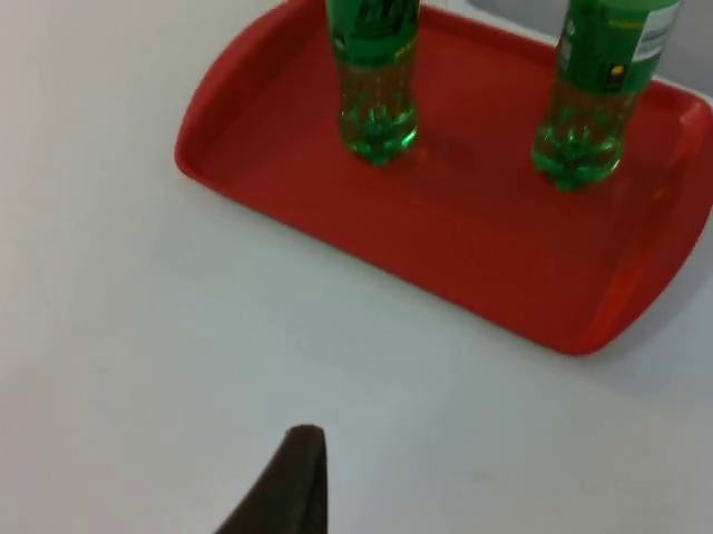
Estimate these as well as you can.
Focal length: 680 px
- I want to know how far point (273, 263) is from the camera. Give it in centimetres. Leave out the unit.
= 48.8
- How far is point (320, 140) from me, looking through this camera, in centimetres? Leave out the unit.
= 54.6
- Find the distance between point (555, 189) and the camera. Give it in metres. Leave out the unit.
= 0.505
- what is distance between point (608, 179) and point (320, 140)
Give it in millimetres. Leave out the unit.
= 223
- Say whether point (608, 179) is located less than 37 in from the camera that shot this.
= yes
